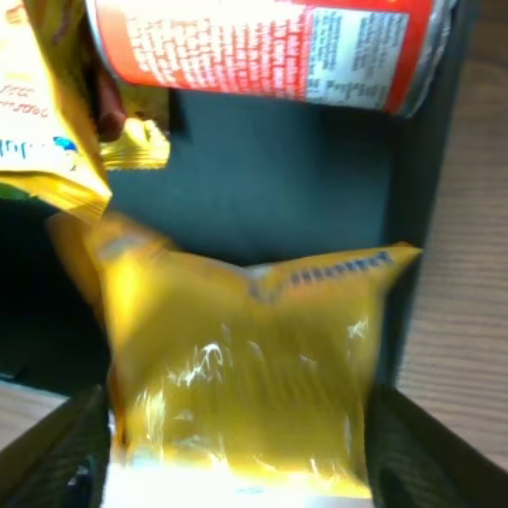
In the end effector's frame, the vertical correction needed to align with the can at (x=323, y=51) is 0.069 meters up.
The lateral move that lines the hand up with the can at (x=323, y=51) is 0.026 meters right.
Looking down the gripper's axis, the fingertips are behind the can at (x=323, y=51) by 0.070 meters.
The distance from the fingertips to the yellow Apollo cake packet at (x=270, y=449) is 0.013 meters.
